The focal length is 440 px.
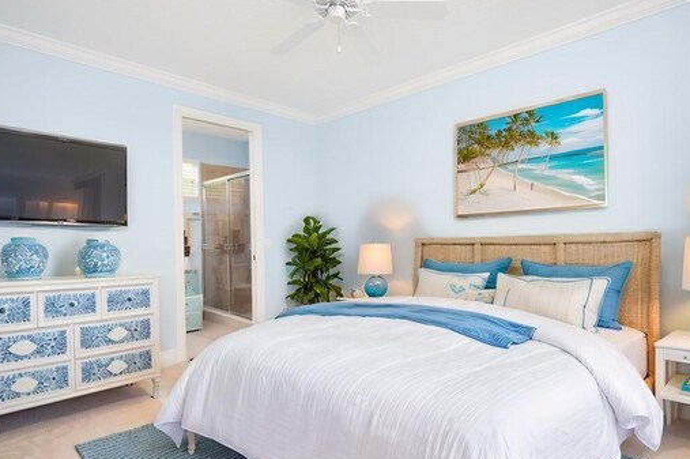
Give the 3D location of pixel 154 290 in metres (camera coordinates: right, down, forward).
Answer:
(-1.39, 0.45, 3.25)

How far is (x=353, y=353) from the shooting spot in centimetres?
185

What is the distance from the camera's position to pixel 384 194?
4473 mm

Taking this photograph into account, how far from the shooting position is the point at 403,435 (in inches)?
53.2

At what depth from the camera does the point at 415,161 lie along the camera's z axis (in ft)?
13.7

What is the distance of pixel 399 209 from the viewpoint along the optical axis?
4331 millimetres

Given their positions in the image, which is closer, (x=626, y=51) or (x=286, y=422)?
(x=286, y=422)

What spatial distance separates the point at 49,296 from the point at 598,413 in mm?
3025

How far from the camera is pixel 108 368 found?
3013mm

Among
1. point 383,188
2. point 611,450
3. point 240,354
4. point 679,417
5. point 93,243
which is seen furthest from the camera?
point 383,188

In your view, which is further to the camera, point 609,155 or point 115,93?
point 115,93

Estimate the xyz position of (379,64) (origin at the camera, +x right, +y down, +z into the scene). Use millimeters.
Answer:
(294, -1405, 3690)

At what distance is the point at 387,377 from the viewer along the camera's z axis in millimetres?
1577

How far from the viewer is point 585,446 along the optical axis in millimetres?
1540

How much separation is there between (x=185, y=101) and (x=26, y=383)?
2.57 metres

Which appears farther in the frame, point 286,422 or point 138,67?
point 138,67

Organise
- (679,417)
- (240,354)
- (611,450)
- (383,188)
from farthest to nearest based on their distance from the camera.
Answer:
1. (383,188)
2. (679,417)
3. (240,354)
4. (611,450)

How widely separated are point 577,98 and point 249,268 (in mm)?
3887

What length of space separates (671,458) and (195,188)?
5.72 meters

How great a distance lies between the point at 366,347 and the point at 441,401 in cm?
58

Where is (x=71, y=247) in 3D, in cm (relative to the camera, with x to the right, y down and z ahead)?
(-207, 13, 336)

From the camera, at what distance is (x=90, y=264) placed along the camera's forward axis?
10.2 feet

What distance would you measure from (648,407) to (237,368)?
1777 millimetres
